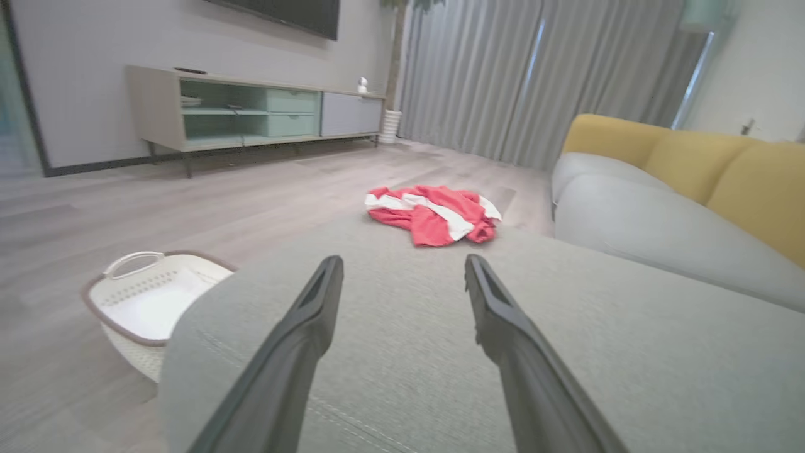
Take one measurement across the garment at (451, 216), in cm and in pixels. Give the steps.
Real size ≈ 21.4 cm
Edges: (369, 214), (501, 218)
Size in pixels = √((501 - 369)² + (218 - 214)²) = 132 px
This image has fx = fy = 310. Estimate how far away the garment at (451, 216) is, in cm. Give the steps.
Depth = focal length · real size / size in pixels = 310 · 21.4 / 132 = 50.3 cm
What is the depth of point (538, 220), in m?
1.85
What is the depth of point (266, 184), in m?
1.67
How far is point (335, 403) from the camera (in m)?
0.24
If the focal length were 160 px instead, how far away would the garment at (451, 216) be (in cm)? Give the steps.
Depth = focal length · real size / size in pixels = 160 · 21.4 / 132 = 25.9 cm
